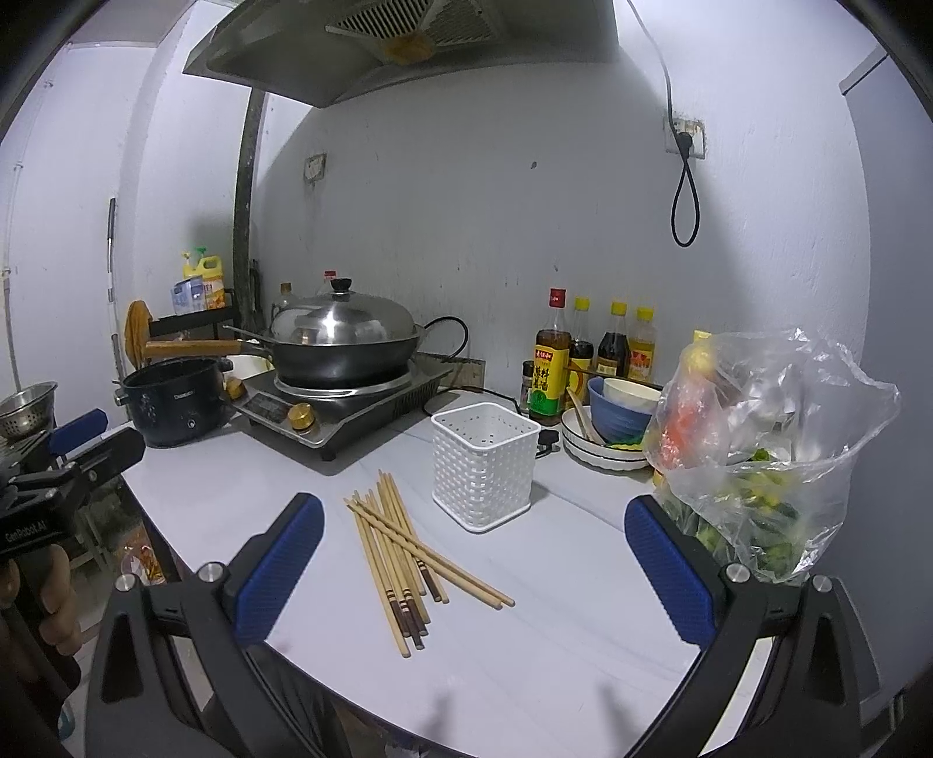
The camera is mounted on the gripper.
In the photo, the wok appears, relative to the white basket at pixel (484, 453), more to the left.
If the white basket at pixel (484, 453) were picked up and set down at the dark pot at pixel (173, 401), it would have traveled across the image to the left.
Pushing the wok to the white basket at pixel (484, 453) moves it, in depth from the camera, closer
